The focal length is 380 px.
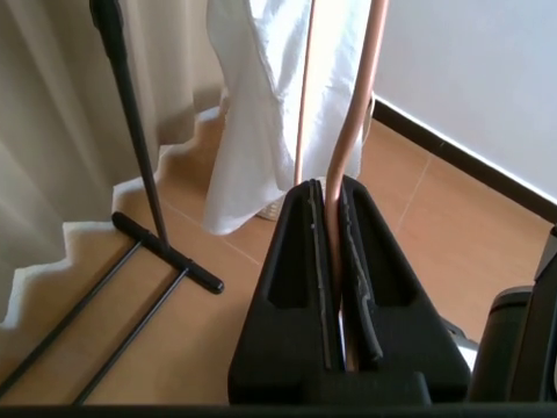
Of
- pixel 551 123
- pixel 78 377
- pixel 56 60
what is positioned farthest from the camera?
pixel 551 123

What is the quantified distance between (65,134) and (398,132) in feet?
4.08

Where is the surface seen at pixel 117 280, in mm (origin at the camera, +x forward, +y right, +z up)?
(1116, -464, -207)

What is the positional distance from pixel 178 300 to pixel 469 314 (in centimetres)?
94.0

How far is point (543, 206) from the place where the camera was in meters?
1.44

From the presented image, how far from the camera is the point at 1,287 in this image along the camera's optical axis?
38.03 inches

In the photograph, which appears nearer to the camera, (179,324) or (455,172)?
(179,324)

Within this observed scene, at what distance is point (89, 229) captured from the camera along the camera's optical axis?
1.17 m

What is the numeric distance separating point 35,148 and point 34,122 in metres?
0.07

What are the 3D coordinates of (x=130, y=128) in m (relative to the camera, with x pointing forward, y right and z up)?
(0.642, -0.246, 0.135)

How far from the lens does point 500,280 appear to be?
1310 millimetres

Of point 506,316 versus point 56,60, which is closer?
point 506,316

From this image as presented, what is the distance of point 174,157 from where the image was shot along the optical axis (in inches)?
53.65

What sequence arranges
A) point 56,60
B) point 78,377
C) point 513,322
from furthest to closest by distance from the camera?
point 78,377
point 56,60
point 513,322

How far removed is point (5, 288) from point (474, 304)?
138.6cm

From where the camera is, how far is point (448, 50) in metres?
1.27

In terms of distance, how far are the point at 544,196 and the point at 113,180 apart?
61.66 inches

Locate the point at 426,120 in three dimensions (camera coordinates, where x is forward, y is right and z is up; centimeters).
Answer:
(150.8, 60.0, 36.1)

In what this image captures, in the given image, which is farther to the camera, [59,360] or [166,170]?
[166,170]

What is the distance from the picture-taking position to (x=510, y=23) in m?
1.10

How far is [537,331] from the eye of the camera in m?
0.30

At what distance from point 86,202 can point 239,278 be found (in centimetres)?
48.2

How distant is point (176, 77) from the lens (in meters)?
1.09
